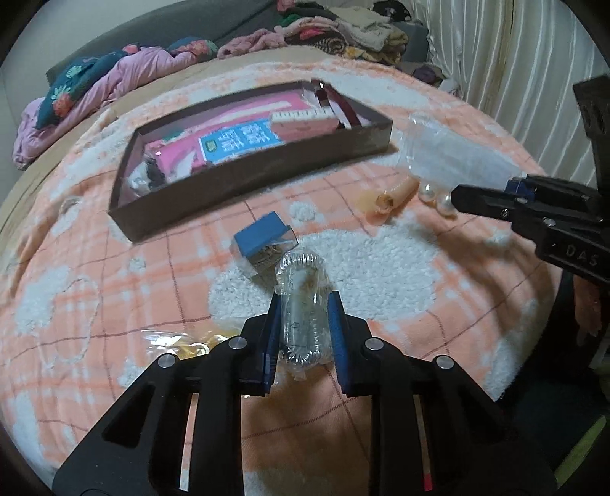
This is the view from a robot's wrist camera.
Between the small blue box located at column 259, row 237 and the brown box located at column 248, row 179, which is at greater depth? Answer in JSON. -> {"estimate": "brown box"}
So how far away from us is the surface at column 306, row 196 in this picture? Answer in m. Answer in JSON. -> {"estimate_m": 0.200}
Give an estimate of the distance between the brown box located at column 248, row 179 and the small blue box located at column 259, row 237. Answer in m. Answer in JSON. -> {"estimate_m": 0.090}
